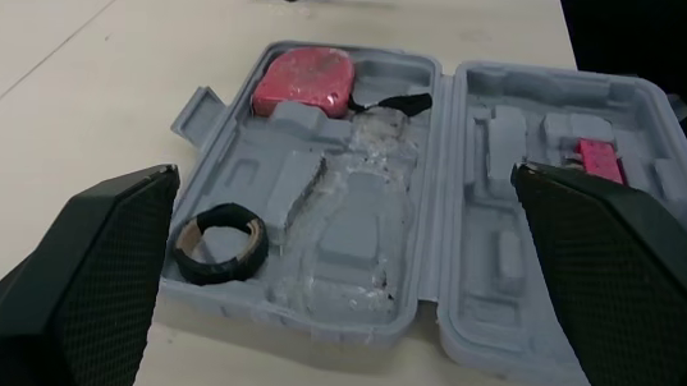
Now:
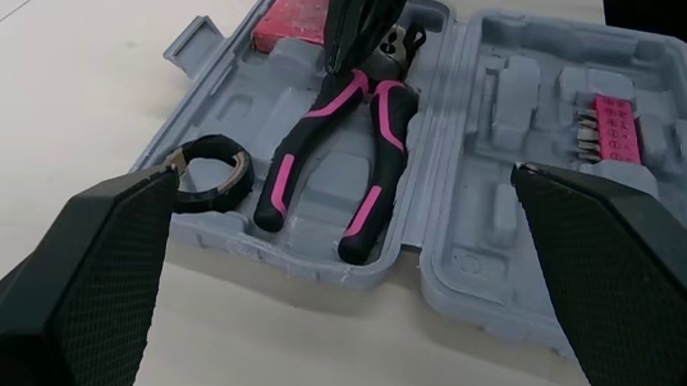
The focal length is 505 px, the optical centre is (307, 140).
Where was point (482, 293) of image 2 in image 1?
[501, 343]
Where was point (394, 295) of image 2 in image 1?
[415, 352]
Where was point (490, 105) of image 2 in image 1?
[484, 155]
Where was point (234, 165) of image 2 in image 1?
[250, 233]
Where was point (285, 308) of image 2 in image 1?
[312, 372]
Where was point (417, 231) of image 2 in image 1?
[432, 286]
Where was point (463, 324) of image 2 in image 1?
[484, 373]
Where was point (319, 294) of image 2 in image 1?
[343, 355]
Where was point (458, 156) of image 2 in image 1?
[461, 207]
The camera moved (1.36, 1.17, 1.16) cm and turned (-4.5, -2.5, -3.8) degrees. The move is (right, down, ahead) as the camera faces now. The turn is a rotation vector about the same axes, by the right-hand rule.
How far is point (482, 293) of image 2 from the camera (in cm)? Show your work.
Match in image 1: (501, 343)
Lens distortion: small
Without the rotation = (501, 343) rotated by (4.5, 2.5, 3.8) degrees = (508, 314)
Disparity in x = 508 - 482 = 26 px
Pixels from centre = 508 - 307 = 201 px
Depth = (focal length * move right - pixels from centre * move ahead) / disparity = (505 * 1.36 - 201 * 1.16) / 26 = (686.8 - 233.16) / 26 = 453.64 / 26 = 17.4 cm
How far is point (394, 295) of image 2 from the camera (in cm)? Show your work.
Match in image 1: (415, 352)
Lens distortion: small
Without the rotation = (415, 352) rotated by (4.5, 2.5, 3.8) degrees = (422, 316)
Disparity in x = 422 - 394 = 28 px
Pixels from centre = 422 - 307 = 115 px
Depth = (focal length * move right - pixels from centre * move ahead) / disparity = (505 * 1.36 - 115 * 1.16) / 28 = (686.8 - 133.4) / 28 = 553.4 / 28 = 19.8 cm
